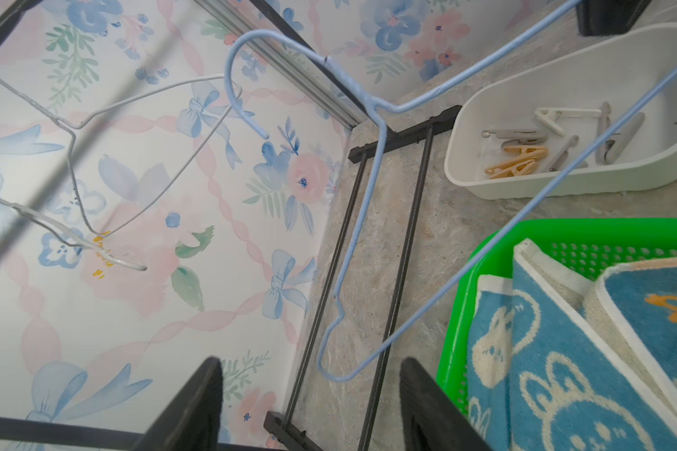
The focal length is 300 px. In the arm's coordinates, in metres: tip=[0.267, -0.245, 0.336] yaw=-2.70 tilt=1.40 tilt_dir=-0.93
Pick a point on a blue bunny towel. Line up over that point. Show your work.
Blue bunny towel: at (562, 403)
Going straight down, the gripper lands at: (562, 450)
Gap right in the picture ~ 0.011 m
Gap up in the picture ~ 0.020 m
Picture right, in the arm's axes = (cos(yaw), sin(yaw)) = (cos(-2.70), sin(-2.70)) = (-0.904, -0.427)
Picture up, in the arm's axes = (-sin(yaw), cos(yaw)) = (0.427, -0.904)
Move = gap right * picture right + gap up * picture up = 0.011 * (-0.904, -0.427) + 0.020 * (0.427, -0.904) = (-0.001, -0.023) m
Goal = tip + move = (0.267, -0.245) + (-0.001, -0.023) = (0.266, -0.268) m
Length of the move = sqrt((-0.001)**2 + (-0.023)**2) = 0.023 m
Lined up to begin with (within 0.02 m)? 0.023 >= 0.02, so no
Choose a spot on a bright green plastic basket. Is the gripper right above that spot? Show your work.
Bright green plastic basket: at (592, 245)
Going straight down, the gripper lands at: (562, 450)
Gap right in the picture ~ 0.074 m
Gap up in the picture ~ 0.126 m
Picture right, in the arm's axes = (cos(yaw), sin(yaw)) = (cos(-2.70), sin(-2.70)) = (-0.904, -0.427)
Picture up, in the arm's axes = (-sin(yaw), cos(yaw)) = (0.427, -0.904)
Move = gap right * picture right + gap up * picture up = 0.074 * (-0.904, -0.427) + 0.126 * (0.427, -0.904) = (-0.013, -0.146) m
Goal = tip + move = (0.267, -0.245) + (-0.013, -0.146) = (0.254, -0.391) m
Length of the move = sqrt((-0.013)**2 + (-0.146)**2) = 0.147 m
Lined up (within 0.02 m)? 0.147 >= 0.02, so no
